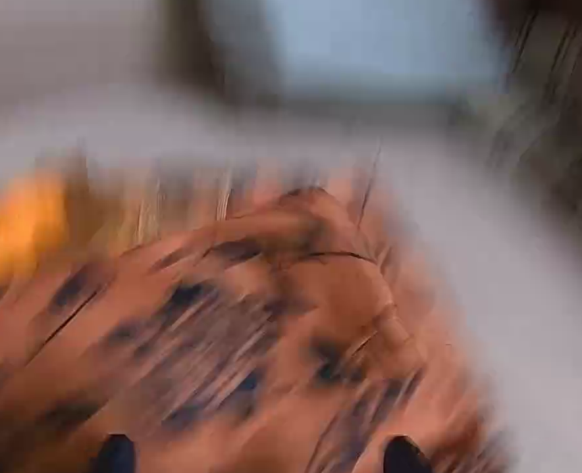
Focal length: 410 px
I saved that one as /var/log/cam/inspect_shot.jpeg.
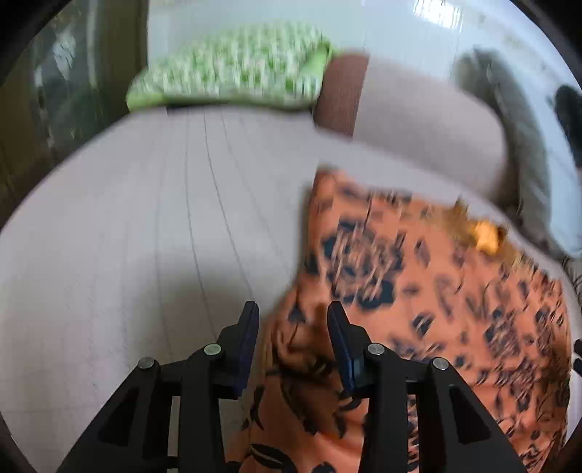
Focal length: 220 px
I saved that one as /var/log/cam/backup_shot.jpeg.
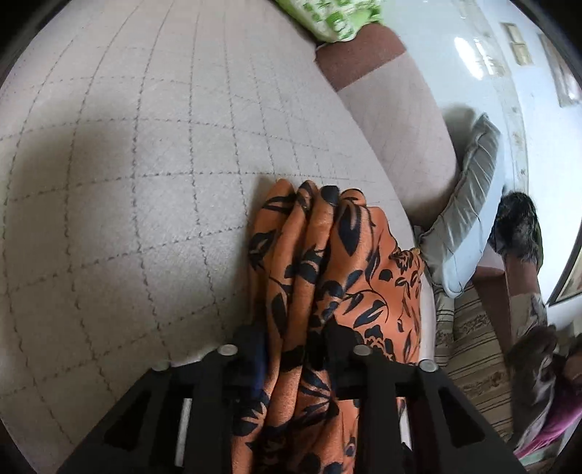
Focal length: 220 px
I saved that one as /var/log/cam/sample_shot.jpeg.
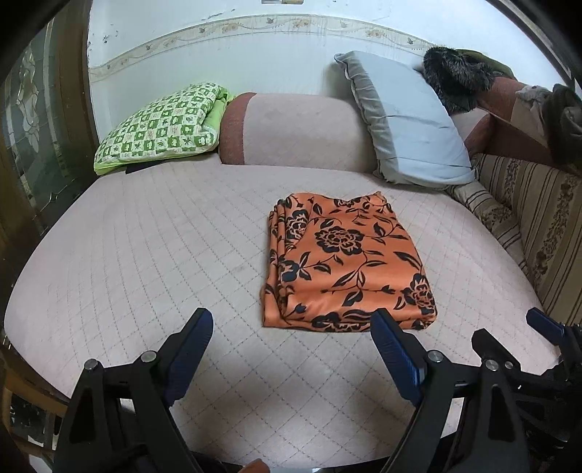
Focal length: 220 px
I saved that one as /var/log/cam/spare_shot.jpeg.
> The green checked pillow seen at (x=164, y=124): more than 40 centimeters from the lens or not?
yes
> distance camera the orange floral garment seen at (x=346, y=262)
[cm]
roughly 28.8 centimeters
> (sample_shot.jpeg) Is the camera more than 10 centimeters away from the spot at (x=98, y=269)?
no
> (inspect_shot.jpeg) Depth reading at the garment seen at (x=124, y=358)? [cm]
roughly 18.7 centimeters
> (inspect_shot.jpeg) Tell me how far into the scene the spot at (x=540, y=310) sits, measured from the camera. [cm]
roughly 30.5 centimeters
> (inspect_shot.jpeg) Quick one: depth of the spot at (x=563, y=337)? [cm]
roughly 29.2 centimeters
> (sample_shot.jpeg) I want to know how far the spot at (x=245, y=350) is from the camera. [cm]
roughly 8.0 centimeters
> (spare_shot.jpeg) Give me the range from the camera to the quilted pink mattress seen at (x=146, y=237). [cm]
roughly 36.6 centimeters
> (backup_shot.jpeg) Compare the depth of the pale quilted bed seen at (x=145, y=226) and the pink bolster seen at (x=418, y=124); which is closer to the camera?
the pale quilted bed
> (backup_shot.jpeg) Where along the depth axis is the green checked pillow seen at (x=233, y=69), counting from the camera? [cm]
roughly 36.0 centimeters
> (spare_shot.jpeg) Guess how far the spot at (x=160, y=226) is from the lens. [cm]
roughly 39.4 centimeters
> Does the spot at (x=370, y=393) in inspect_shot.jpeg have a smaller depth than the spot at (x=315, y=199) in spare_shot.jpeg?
yes
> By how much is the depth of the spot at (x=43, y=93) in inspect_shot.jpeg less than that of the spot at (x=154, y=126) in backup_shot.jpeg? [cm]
5.0 centimeters
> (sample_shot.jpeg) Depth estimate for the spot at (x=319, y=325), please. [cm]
roughly 9.8 centimeters
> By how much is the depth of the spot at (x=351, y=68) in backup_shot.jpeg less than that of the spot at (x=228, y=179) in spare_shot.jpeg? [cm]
21.0 centimeters
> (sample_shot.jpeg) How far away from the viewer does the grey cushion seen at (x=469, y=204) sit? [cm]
roughly 45.6 centimeters
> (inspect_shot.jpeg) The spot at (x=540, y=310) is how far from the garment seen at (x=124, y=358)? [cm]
roughly 32.8 centimeters
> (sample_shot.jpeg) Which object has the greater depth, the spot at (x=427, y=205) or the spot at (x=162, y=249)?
the spot at (x=427, y=205)
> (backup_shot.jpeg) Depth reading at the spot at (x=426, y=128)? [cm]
roughly 34.7 centimeters
